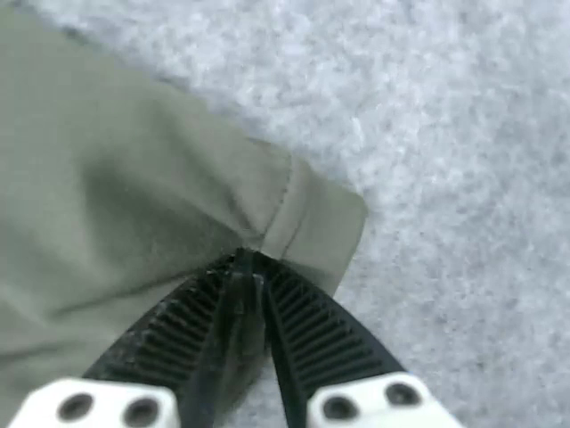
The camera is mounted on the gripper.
1. Can you tell how far the spot at pixel (75, 160) is from the camera, in centimeters?
11.0
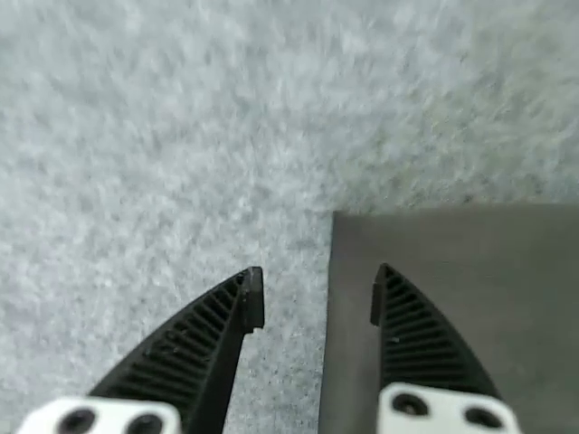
2. Can you tell how far the spot at pixel (209, 279) is from the camera, in centimeters?
17.1
